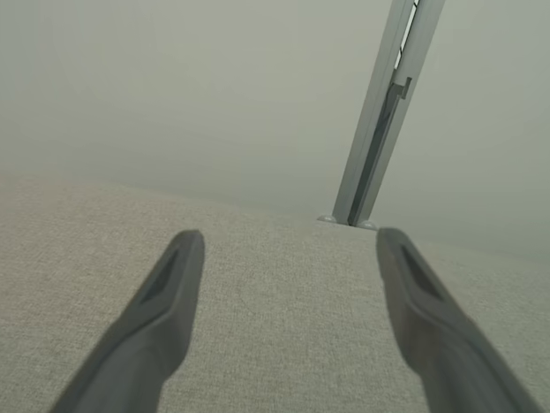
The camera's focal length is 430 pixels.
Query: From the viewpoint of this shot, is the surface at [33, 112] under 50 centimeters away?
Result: no
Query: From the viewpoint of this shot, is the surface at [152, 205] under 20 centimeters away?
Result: no
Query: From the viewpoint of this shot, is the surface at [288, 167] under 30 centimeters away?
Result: no
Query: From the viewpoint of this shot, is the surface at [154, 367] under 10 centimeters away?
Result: yes
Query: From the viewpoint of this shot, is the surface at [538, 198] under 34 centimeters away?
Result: no
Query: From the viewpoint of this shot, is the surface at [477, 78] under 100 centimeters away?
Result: yes
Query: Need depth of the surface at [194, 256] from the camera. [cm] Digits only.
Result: 9.7
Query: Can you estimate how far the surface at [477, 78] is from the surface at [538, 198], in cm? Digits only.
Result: 25.0
